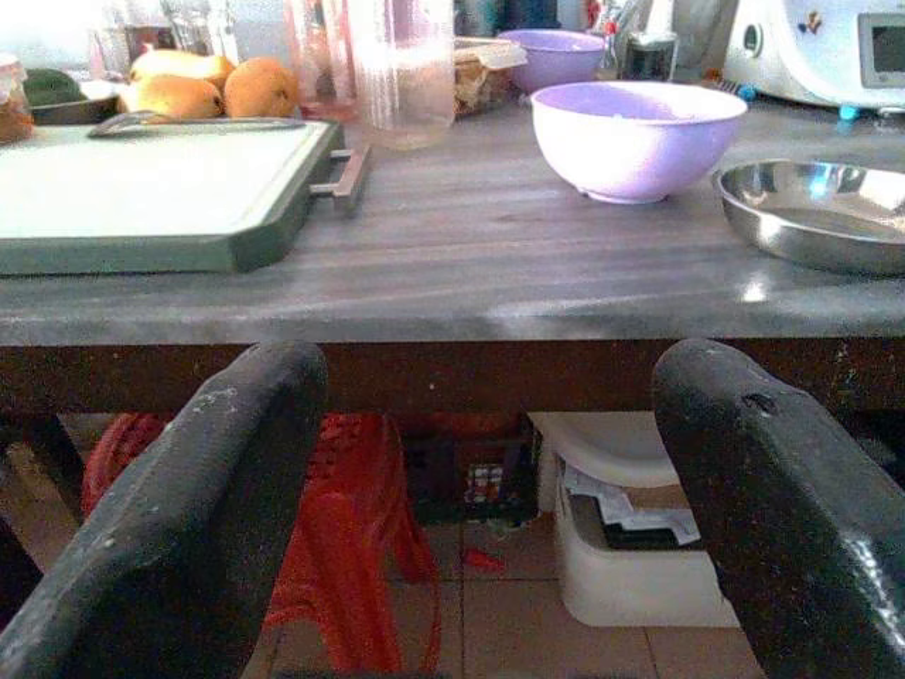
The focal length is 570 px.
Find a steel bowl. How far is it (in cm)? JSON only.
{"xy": [822, 215], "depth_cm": 35.3}
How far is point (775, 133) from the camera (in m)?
0.567
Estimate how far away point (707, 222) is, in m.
0.362
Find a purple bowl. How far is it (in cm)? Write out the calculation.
Location: (627, 140)
Opposite edges: (538, 142), (730, 142)
Size in pixels = 730 - 538 = 192 px
Physical size ≈ 12.1 cm
Distance from the camera = focal length * physical size / size in pixels = 570 * 12.1 / 192 = 35.9 cm
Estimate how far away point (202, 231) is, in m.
0.308
